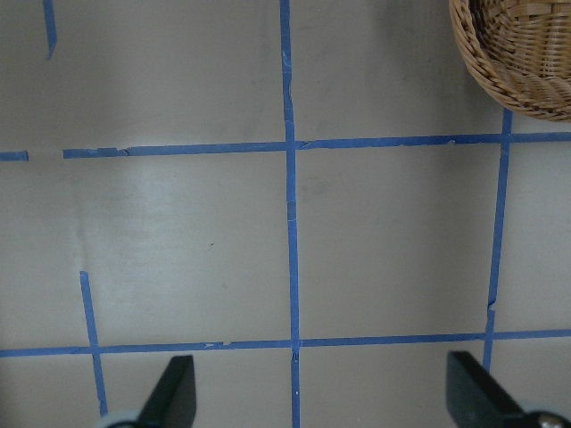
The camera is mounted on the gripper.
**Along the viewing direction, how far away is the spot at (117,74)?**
436 mm.

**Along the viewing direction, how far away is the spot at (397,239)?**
478 mm.

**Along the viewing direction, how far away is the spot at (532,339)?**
509 mm.

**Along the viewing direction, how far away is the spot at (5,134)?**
449 mm.

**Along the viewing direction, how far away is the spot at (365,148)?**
455 mm.

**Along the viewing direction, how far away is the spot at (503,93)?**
377 mm.

